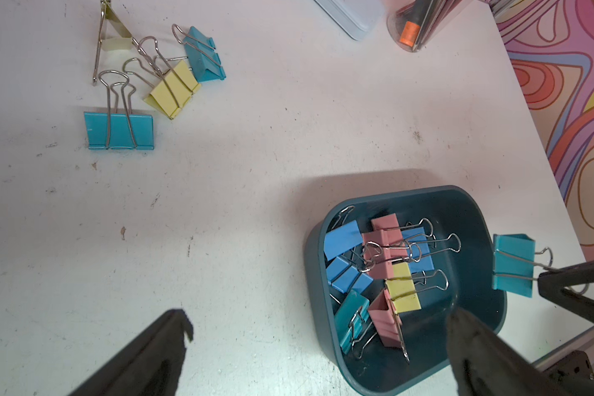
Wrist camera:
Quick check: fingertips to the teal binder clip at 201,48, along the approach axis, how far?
Around 27.4 centimeters forward.

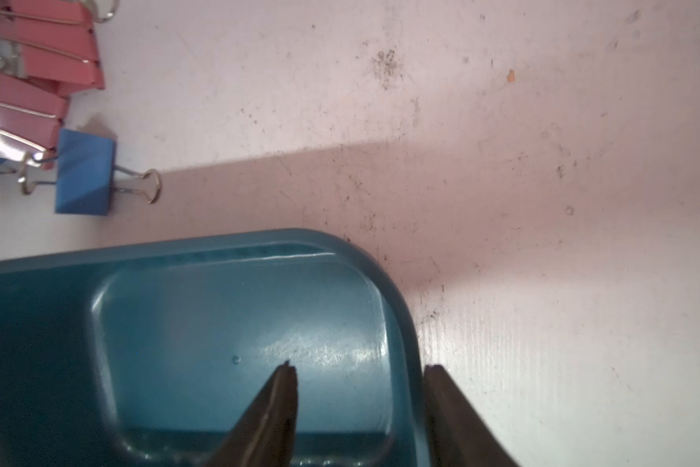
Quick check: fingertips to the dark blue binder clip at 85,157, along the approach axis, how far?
Around 11.7 centimeters forward.

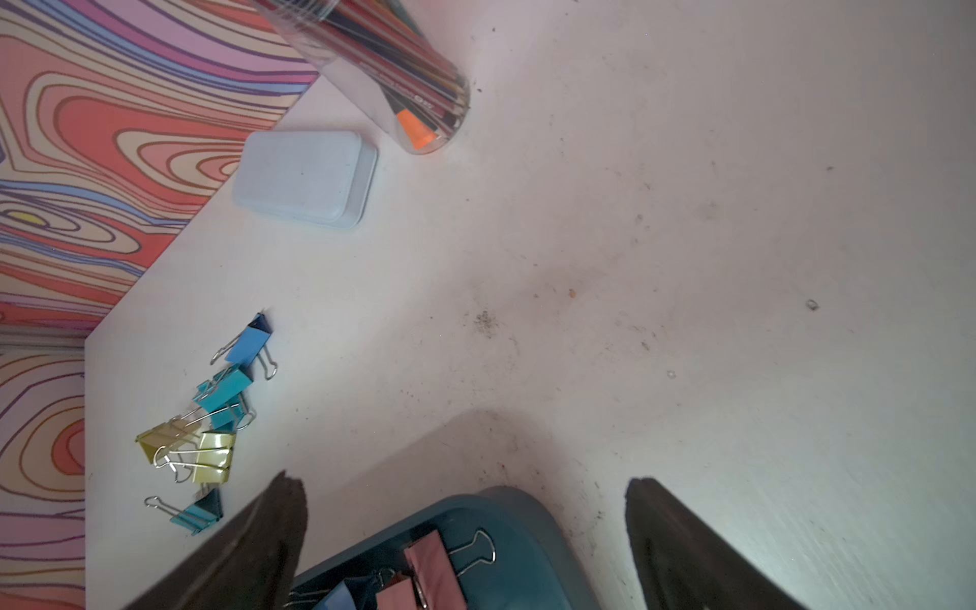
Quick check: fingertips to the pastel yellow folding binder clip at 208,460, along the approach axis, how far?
Around 20.5 centimeters forward.

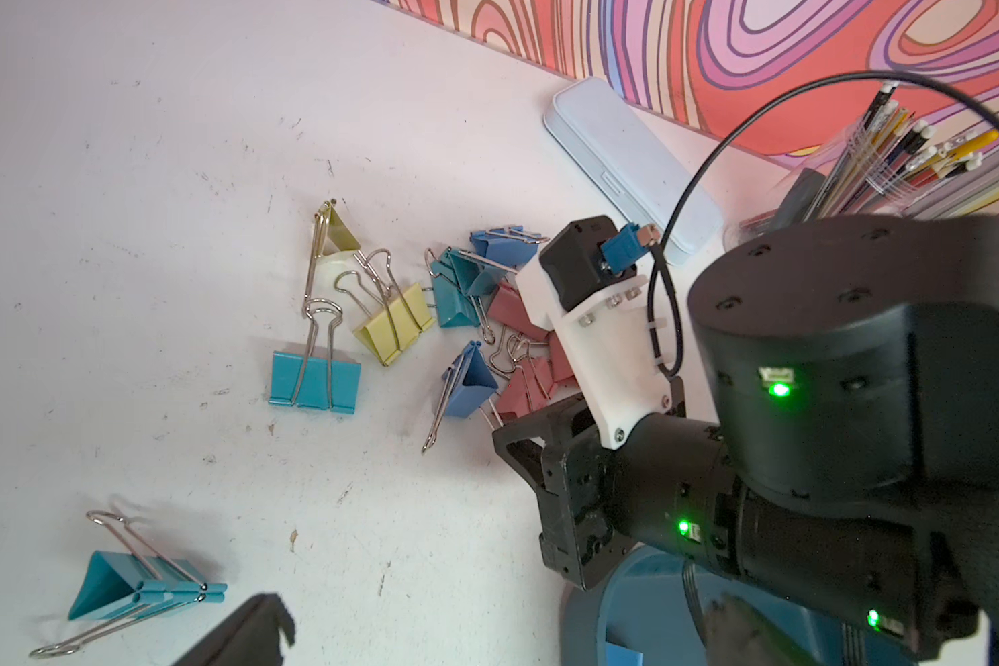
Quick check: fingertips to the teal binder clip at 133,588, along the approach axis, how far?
Around 6.6 centimeters forward.

